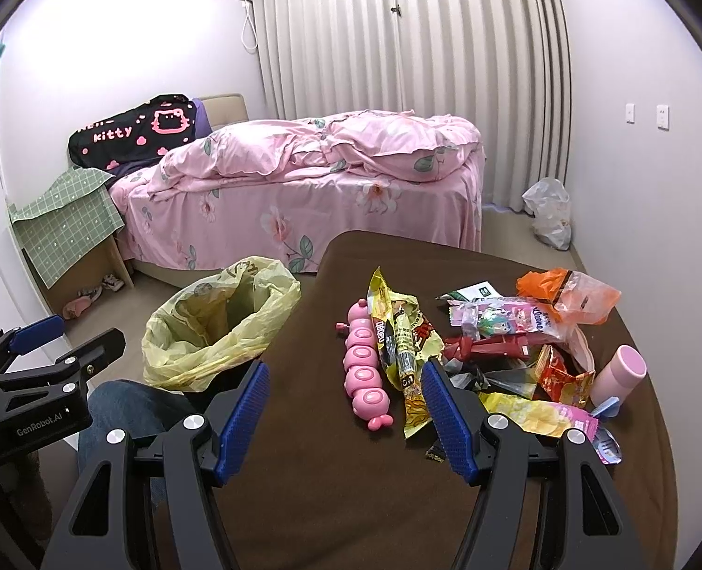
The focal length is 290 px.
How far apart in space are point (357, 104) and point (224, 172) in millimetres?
1907

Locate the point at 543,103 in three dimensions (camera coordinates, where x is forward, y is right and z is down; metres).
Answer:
(1.435, 1.416, -1.336)

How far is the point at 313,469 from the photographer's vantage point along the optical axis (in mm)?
189

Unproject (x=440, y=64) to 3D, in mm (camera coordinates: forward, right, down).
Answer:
(1633, 689, -1678)

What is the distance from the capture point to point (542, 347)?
231 mm

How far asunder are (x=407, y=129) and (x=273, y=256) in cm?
51.6

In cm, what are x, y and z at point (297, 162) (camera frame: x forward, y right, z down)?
(69.8, -13.9, -32.2)

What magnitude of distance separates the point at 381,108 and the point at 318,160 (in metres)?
1.818

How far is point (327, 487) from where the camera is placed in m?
0.177

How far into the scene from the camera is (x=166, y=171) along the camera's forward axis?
2.780ft

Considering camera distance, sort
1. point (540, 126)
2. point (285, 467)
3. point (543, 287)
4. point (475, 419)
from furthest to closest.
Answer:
point (540, 126) > point (543, 287) > point (285, 467) > point (475, 419)

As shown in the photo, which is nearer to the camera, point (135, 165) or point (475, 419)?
point (475, 419)

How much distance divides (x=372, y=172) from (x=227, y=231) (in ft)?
1.690

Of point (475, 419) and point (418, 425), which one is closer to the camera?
point (475, 419)

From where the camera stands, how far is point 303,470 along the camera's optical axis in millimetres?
188

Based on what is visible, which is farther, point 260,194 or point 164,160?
point 164,160

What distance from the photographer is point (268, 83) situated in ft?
7.450

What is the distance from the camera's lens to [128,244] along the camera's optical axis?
1306mm

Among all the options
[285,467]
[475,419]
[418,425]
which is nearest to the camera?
[475,419]

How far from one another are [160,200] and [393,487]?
1227mm

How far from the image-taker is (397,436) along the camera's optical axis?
0.706 feet

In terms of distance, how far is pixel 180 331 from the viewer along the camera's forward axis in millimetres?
401

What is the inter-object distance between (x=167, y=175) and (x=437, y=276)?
100.2 centimetres
